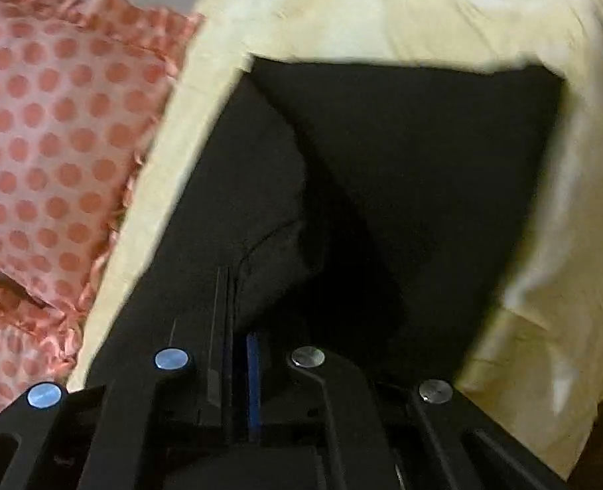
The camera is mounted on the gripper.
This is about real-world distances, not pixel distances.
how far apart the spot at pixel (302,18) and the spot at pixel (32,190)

38 cm

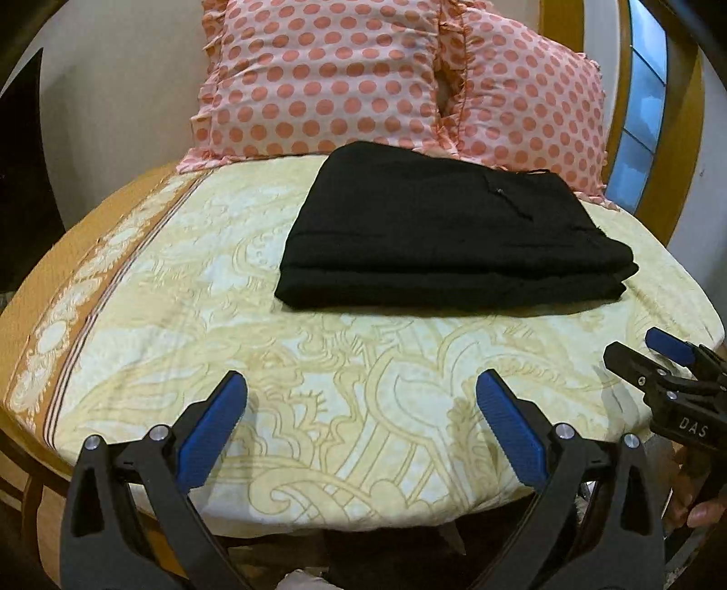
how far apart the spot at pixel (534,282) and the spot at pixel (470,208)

9 cm

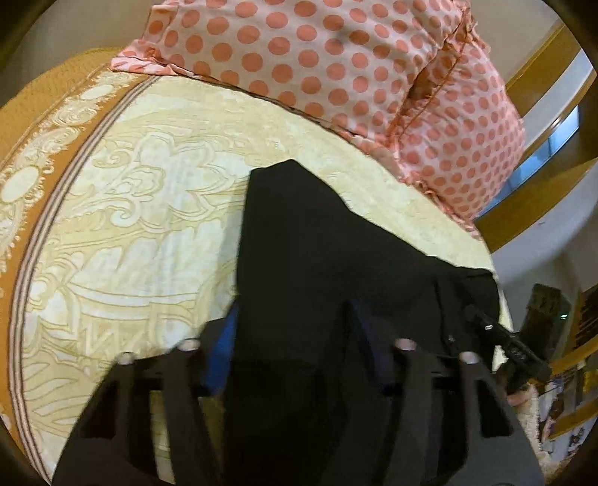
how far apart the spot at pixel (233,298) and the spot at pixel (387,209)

24 cm

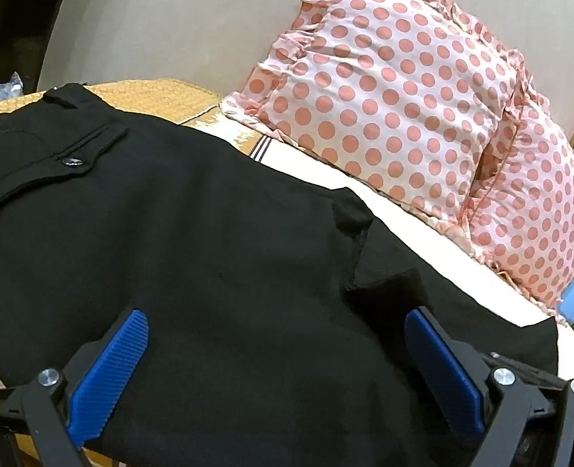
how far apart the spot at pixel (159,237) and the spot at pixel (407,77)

50 cm

